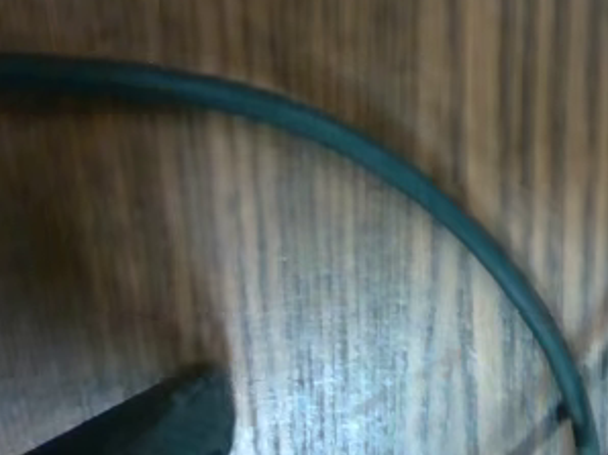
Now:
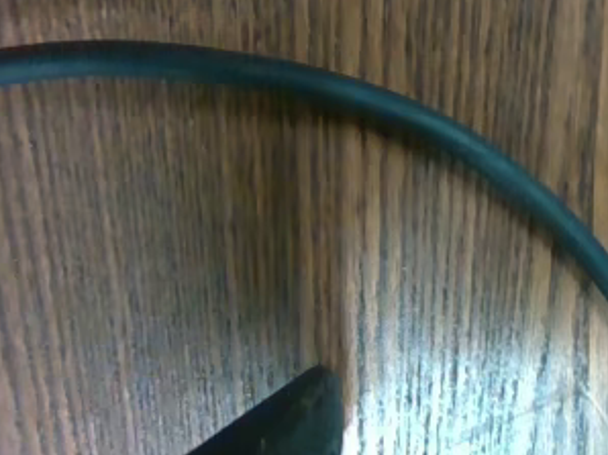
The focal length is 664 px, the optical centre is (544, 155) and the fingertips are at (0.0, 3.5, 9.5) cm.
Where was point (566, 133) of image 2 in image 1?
[436, 116]
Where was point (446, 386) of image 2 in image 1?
[337, 365]
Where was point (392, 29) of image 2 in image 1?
[253, 27]
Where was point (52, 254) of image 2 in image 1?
out of view
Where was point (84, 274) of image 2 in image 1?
out of view
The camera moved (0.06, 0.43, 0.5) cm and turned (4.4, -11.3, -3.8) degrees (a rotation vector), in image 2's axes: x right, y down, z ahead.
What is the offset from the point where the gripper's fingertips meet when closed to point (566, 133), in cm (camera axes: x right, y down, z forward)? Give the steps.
Match in image 1: (436, 116)
Lens distortion: small
Corrected for the turn = (436, 116) rotated by (-4.4, 11.3, 3.8) degrees = (569, 165)
Shift in y = 165 - 133 = 32 px
Pixels from centre = 165 - 155 = 10 px
Depth = (focal length * move down - pixels from centre * move ahead) / shift = (664 * 0.43 - 10 * 0.5) / 32 = (285.52 - 5) / 32 = 280.52 / 32 = 8.8 cm
Right of the camera = (x - centre x) * depth / focal length = (566 - 544) * 8.8 / 664 = 0.3 cm
Down from the camera = (y - centre y) * depth / focal length = (133 - 155) * 8.8 / 664 = -0.3 cm
Offset = (right, down, depth) - fingertips = (0.3, -0.3, 8.8) - (0.0, 3.5, 9.5) = (0.3, -3.8, -0.7) cm
Is that point where the fingertips would close? no
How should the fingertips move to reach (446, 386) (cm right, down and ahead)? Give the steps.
Match in image 1: (337, 365)
Lens distortion: small
Corrected for the turn = (337, 365) rotated by (-4.4, 11.3, 3.8) degrees = (456, 402)
Shift in y = 402 - 386 = 16 px
Pixels from centre = 402 - 155 = 247 px
Depth = (focal length * move down - pixels from centre * move ahead) / shift = (664 * 0.43 - 247 * 0.5) / 16 = (285.52 - 123.5) / 16 = 162.02 / 16 = 10.1 cm
Right of the camera = (x - centre x) * depth / focal length = (446 - 544) * 10.1 / 664 = -1.5 cm
Down from the camera = (y - centre y) * depth / focal length = (386 - 155) * 10.1 / 664 = 3.5 cm
Offset = (right, down, depth) - fingertips = (-1.5, 3.5, 10.1) - (0.0, 3.5, 9.5) = (-1.5, 0.0, 0.6) cm
Is that point where the fingertips would close? maybe
